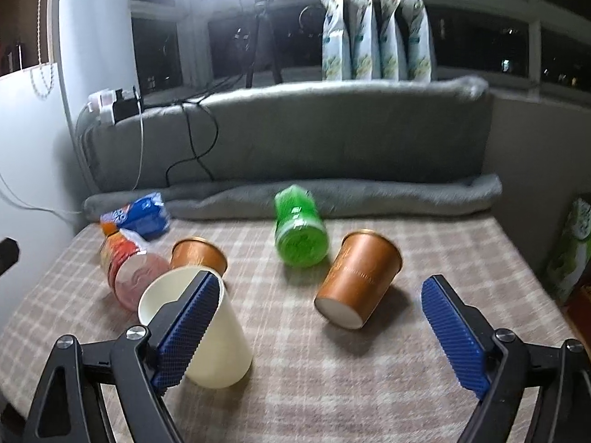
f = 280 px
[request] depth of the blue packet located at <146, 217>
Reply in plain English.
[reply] The distance from the camera to the blue packet located at <146, 217> is 0.402 m.
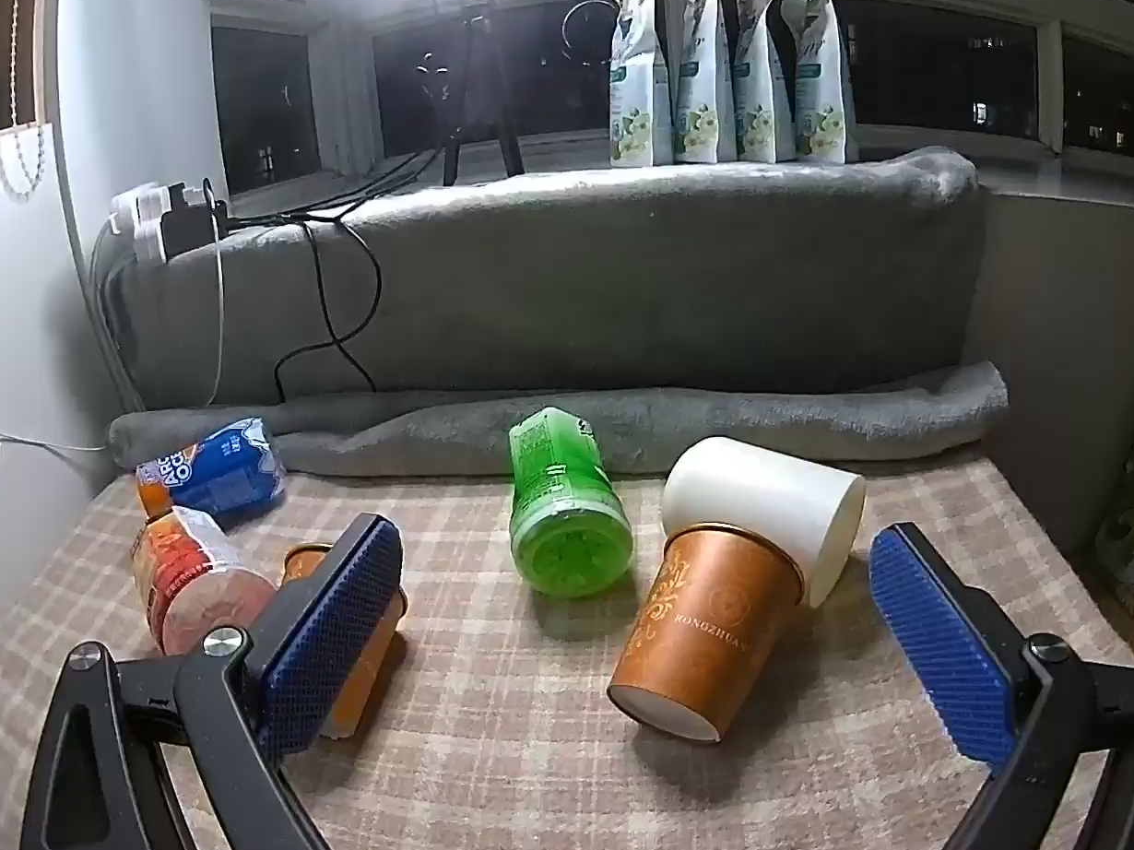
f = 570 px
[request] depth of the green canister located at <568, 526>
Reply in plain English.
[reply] The distance from the camera to the green canister located at <568, 526> is 0.281 m.
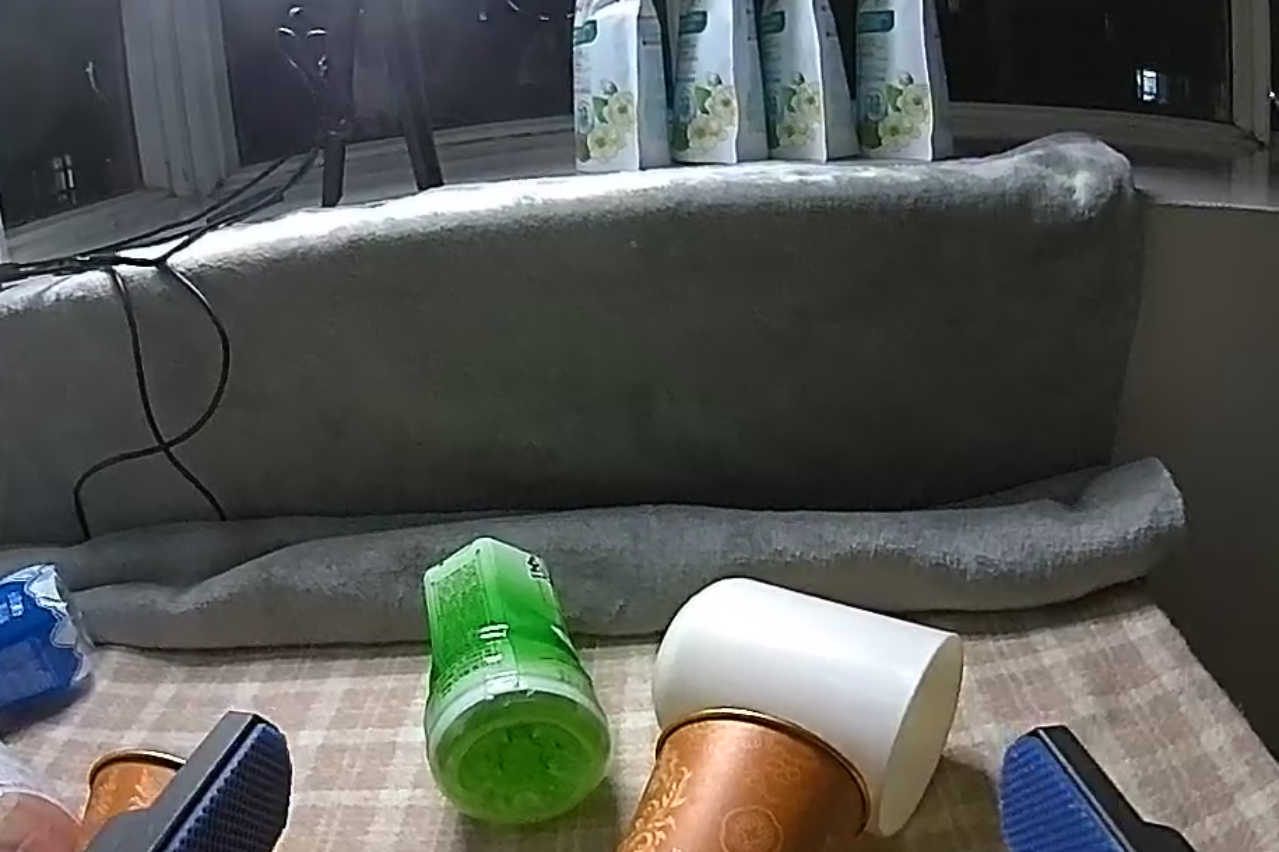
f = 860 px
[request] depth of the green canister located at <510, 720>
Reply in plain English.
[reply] The distance from the camera to the green canister located at <510, 720> is 0.280 m.
